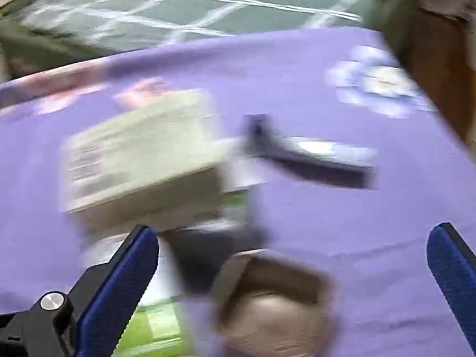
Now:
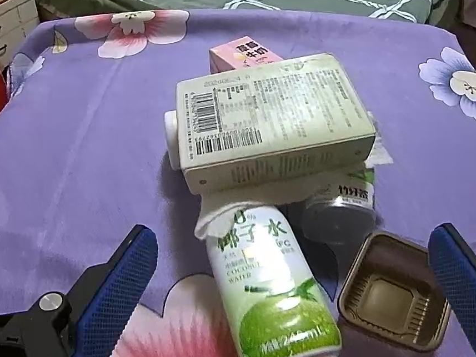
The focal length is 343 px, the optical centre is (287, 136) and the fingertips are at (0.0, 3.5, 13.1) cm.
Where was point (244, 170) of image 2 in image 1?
[118, 207]
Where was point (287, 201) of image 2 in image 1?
[163, 229]
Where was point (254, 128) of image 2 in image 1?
[124, 169]
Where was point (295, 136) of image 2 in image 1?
[155, 173]
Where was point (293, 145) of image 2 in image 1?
[150, 181]
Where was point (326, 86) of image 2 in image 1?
[186, 121]
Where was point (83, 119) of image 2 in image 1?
[23, 171]
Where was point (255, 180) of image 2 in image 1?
[134, 214]
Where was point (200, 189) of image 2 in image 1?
[93, 225]
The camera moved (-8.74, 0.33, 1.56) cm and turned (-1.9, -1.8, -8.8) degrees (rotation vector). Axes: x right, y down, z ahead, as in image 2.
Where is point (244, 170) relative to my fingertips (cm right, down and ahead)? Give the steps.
Same point in image 1: (118, 207)
Lens distortion: too large to triangulate
Depth ≈ 19.5 cm
Right of the camera = (x - centre x) · depth / focal length = (244 - 287) · 19.5 / 343 = -2.4 cm
Down from the camera = (y - centre y) · depth / focal length = (170 - 136) · 19.5 / 343 = 1.9 cm
Offset = (right, down, depth) - fingertips = (-2.4, 1.9, 19.5) - (0.0, 3.5, 13.1) = (-2.4, -1.6, 6.4) cm
Between the fingers? no
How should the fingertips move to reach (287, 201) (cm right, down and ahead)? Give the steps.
Same point in image 1: (163, 229)
Lens distortion: too large to triangulate
Depth ≈ 20.7 cm
Right of the camera = (x - centre x) · depth / focal length = (287 - 287) · 20.7 / 343 = 0.0 cm
Down from the camera = (y - centre y) · depth / focal length = (201 - 136) · 20.7 / 343 = 3.9 cm
Offset = (right, down, depth) - fingertips = (0.0, 3.9, 20.7) - (0.0, 3.5, 13.1) = (0.0, 0.4, 7.6) cm
Between the fingers? no
